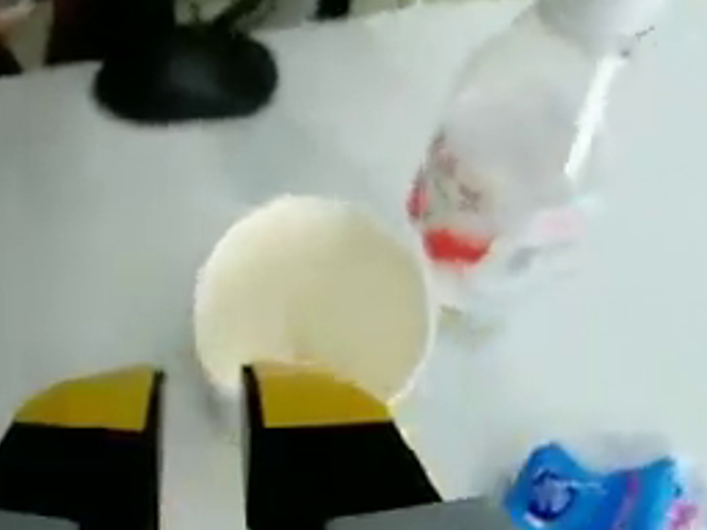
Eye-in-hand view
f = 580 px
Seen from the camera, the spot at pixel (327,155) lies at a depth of 29.8 centimetres.
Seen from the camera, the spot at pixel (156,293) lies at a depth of 23.8 centimetres.
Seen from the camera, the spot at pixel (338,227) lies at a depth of 18.2 centimetres.
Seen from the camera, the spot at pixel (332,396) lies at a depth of 10.4 centimetres.
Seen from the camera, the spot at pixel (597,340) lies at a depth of 26.5 centimetres.
